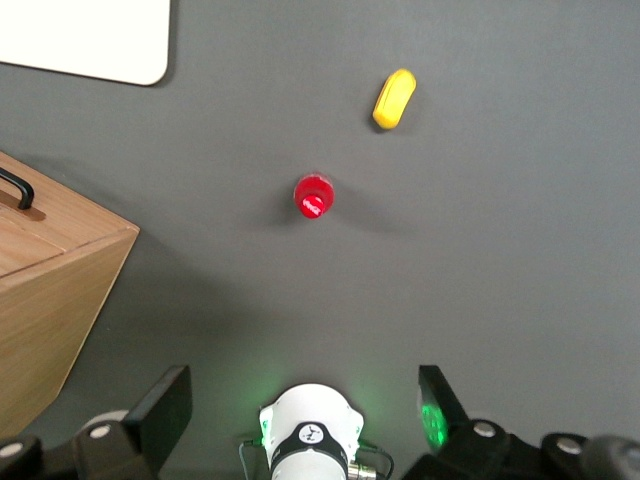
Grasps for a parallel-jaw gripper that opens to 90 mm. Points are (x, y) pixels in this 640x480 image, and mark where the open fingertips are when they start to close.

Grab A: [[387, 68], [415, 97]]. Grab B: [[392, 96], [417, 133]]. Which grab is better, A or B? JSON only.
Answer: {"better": "A", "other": "finger_hits_object"}

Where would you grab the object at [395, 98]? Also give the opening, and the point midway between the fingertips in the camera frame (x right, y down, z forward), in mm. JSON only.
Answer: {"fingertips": [[373, 91], [408, 108]], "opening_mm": 56, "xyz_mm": [96, -204, 557]}

